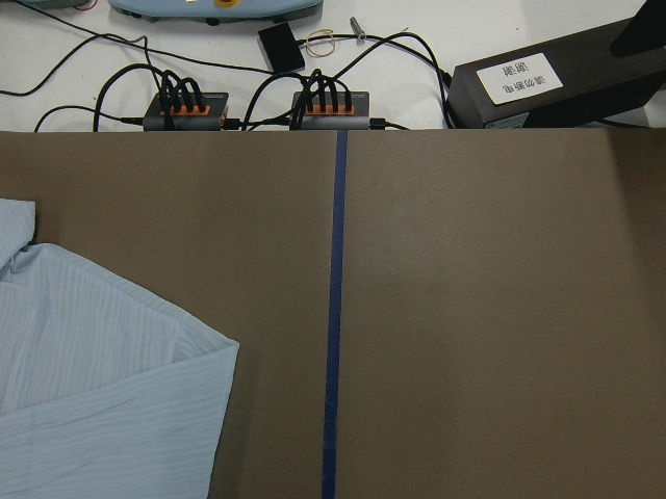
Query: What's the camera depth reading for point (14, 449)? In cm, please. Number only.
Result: 37.2
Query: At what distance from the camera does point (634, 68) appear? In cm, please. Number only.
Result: 52.0
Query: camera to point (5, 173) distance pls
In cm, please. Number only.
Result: 46.4
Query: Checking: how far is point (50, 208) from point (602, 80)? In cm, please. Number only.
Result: 57.6
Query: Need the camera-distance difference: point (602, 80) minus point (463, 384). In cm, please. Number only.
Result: 14.0
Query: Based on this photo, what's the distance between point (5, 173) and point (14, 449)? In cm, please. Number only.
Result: 25.7
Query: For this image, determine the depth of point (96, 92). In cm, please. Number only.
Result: 62.8
